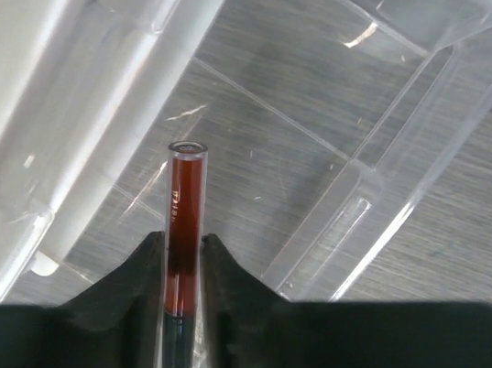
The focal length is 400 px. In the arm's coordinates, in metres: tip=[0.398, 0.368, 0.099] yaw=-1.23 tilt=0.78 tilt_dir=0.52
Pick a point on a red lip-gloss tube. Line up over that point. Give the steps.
Red lip-gloss tube: at (186, 166)
Spot straight below the gripper: (180, 241)
Gap right in the image ~ 0.006 m
Gap up in the image ~ 0.029 m
Image right, in the arm's axes = (cos(yaw), sin(yaw)) = (cos(-1.23), sin(-1.23)) = (0.334, -0.942)
Image up, in the arm's axes = (-sin(yaw), cos(yaw)) = (0.942, 0.334)
Move = gap right * image right + gap up * image up = 0.006 * (0.334, -0.942) + 0.029 * (0.942, 0.334) = (0.029, 0.004) m
Goal = tip + move = (0.398, 0.368) + (0.029, 0.004) = (0.427, 0.372) m
Distance to move = sqrt(0.029**2 + 0.004**2) = 0.029 m
Lined up already (within 0.02 m)? 0.029 >= 0.02, so no
